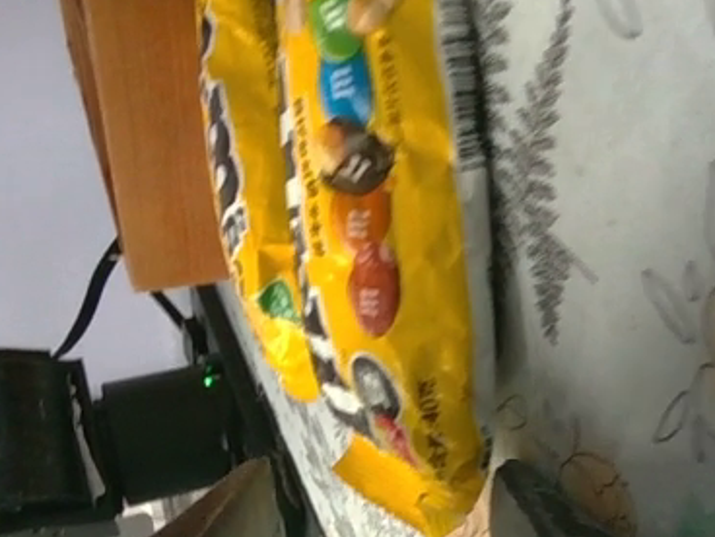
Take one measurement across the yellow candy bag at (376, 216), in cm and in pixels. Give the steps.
Actual span ≈ 3.1 cm
Opposite edges: (303, 223), (487, 208)
Apparent span = √((487 - 303)² + (223 - 208)²) = 185 px
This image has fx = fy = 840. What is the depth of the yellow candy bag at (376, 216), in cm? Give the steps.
Depth = focal length × actual span / apparent span = 840 × 3.1 / 185 = 14.1 cm
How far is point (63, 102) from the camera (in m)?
0.606
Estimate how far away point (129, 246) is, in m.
0.311
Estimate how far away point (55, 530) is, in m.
0.366
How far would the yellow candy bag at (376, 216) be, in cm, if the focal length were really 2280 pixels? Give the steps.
Depth = focal length × actual span / apparent span = 2280 × 3.1 / 185 = 38.2 cm
